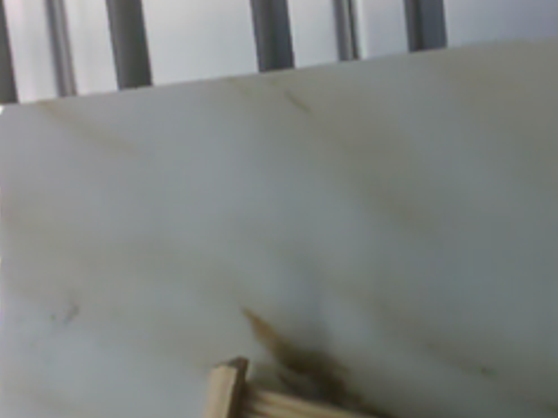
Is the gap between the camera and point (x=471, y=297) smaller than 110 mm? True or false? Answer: False.
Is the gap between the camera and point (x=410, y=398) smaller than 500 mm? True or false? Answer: True.
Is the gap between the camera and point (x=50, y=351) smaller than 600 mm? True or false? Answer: True.
